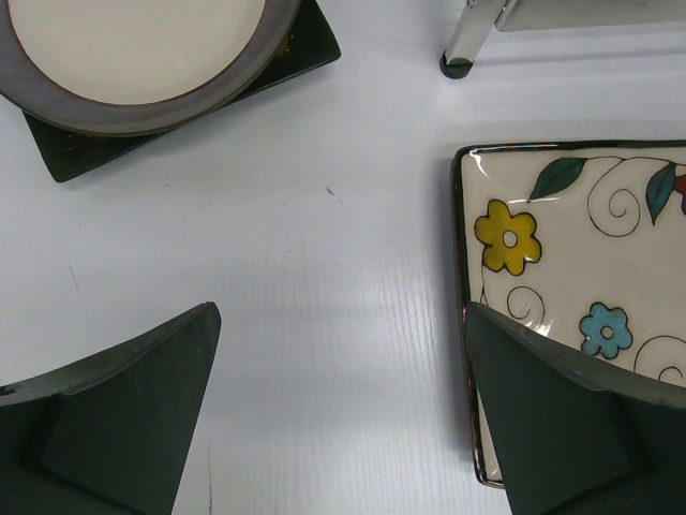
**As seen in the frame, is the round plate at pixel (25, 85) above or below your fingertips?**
The round plate at pixel (25, 85) appears above the fingertips in the frame.

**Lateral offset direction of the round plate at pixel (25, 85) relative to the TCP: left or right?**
Left.

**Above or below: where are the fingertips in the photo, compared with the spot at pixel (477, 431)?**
The fingertips appear above the spot at pixel (477, 431) in the photo.

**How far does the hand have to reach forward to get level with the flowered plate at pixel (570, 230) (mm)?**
Looks like 110 millimetres.

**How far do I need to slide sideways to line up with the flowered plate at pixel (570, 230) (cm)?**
My estimate is 15.0 centimetres right.

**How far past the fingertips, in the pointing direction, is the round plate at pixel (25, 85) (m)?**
Approximately 0.165 metres.

